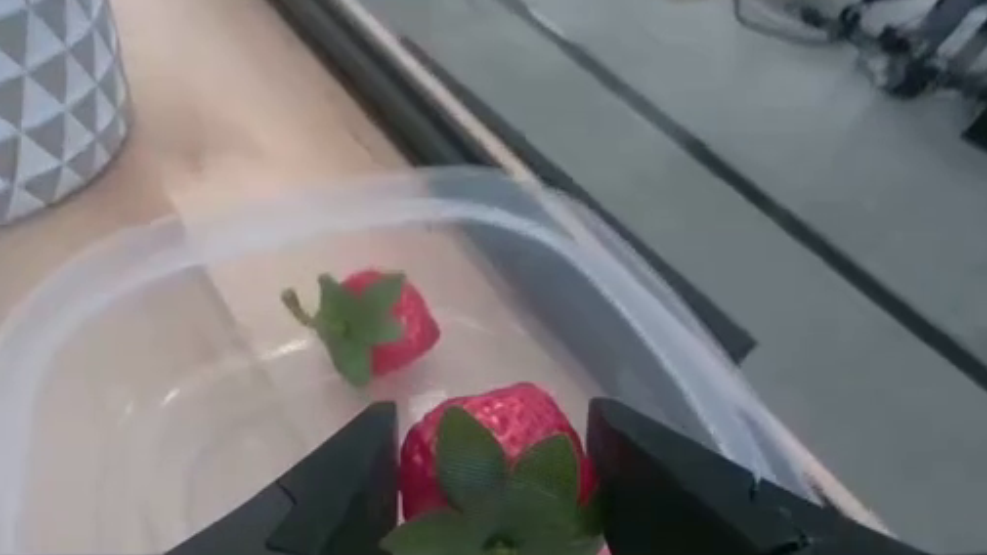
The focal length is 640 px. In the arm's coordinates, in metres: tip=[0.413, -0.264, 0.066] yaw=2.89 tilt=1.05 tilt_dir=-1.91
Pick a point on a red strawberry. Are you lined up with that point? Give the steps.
Red strawberry: pixel (516, 409)
Spot straight below the gripper: (495, 424)
Gap right in the picture: about 0.000 m
Gap up in the picture: about -0.002 m
Picture right, in the arm's axes = (cos(yaw), sin(yaw)) = (cos(2.89), sin(2.89)) = (-0.969, 0.249)
Picture up, in the arm's axes = (-sin(yaw), cos(yaw)) = (-0.249, -0.969)
Move = gap right * picture right + gap up * picture up = 0.000 * (-0.969, 0.249) + (-0.002) * (-0.249, -0.969) = (0.000, 0.002) m
New position = tip + move = (0.413, -0.264) + (0.000, 0.002) = (0.413, -0.262) m
Distance to move = sqrt(0.000^2 + 0.002^2) = 0.002 m
Lined up (within 0.02 m)? 0.002 < 0.02, so yes
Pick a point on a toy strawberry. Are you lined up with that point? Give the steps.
Toy strawberry: pixel (495, 538)
Spot straight below the gripper: (495, 424)
Gap right in the picture: about -0.002 m
Gap up in the picture: about -0.020 m
Picture right, in the arm's axes = (cos(yaw), sin(yaw)) = (cos(2.89), sin(2.89)) = (-0.969, 0.249)
Picture up, in the arm's axes = (-sin(yaw), cos(yaw)) = (-0.249, -0.969)
Move = gap right * picture right + gap up * picture up = -0.002 * (-0.969, 0.249) + (-0.020) * (-0.249, -0.969) = (0.007, 0.019) m
New position = tip + move = (0.413, -0.264) + (0.007, 0.019) = (0.420, -0.245) m
Distance to move = sqrt(0.007^2 + 0.019^2) = 0.02025 m
Lined up (within 0.02 m)? 0.02025 >= 0.02, so no
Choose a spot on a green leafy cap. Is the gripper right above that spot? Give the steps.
Green leafy cap: pixel (356, 323)
Spot straight below the gripper: (495, 424)
Gap right in the picture: about -0.026 m
Gap up in the picture: about 0.053 m
Picture right, in the arm's axes = (cos(yaw), sin(yaw)) = (cos(2.89), sin(2.89)) = (-0.969, 0.249)
Picture up, in the arm's axes = (-sin(yaw), cos(yaw)) = (-0.249, -0.969)
Move = gap right * picture right + gap up * picture up = -0.026 * (-0.969, 0.249) + 0.053 * (-0.249, -0.969) = (0.012, -0.058) m
New position = tip + move = (0.413, -0.264) + (0.012, -0.058) = (0.425, -0.322) m
Distance to move = sqrt(0.012^2 + (-0.058)^2) = 0.059 m
Lined up (within 0.02 m)? 0.059 >= 0.02, so no
